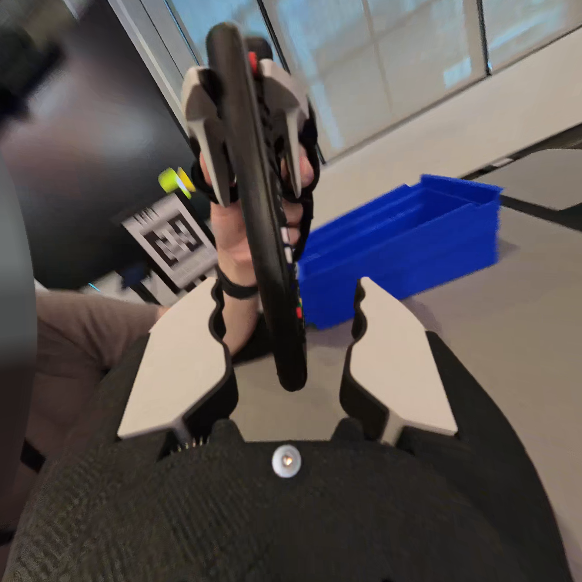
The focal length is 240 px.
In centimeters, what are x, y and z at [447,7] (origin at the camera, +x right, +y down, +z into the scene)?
(126.8, -230.0, 198.1)

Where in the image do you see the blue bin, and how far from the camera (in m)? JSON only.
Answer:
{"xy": [409, 239], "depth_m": 0.307}

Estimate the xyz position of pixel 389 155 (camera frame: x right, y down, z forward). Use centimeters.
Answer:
(99.1, -137.3, 246.7)

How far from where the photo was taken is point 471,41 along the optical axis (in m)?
2.063

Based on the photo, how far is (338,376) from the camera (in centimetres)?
30.6

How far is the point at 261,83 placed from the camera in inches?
4.40

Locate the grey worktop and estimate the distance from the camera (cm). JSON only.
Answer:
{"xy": [503, 315], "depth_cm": 26.5}

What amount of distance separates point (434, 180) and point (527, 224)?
0.494ft

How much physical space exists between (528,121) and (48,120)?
360.9 centimetres

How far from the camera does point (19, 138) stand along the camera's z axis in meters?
1.303

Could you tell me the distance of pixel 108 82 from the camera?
114.4cm

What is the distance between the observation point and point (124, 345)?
351 millimetres

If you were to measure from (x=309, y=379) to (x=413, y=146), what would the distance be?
2855mm

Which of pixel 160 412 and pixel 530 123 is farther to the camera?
pixel 530 123

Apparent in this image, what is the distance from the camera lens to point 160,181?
134.7cm

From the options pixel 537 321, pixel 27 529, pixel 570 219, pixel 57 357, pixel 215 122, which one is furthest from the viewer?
pixel 570 219

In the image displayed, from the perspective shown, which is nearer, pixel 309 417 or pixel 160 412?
pixel 160 412

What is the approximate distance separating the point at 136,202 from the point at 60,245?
2.195 ft

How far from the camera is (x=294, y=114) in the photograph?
0.133m
